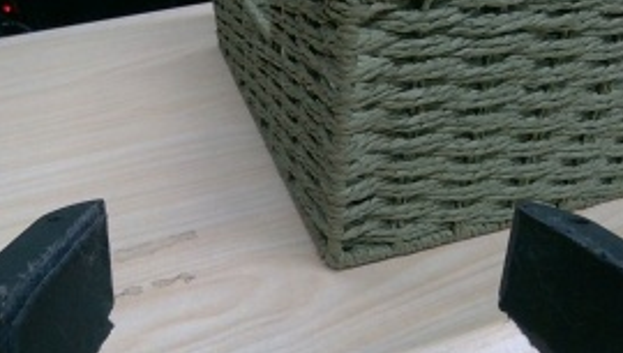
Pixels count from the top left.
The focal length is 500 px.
> delta depth pixel (151,1) vs pixel (308,218) (centimetres)?
105.4 centimeters
> Is pixel (153,335) at a shallower depth than pixel (584,188)?
yes
> Pixel (603,10) — depth (centimetres)?
19.6 centimeters
> Give me the depth of pixel (21,328). Measure in centimetres.
6.4 centimeters
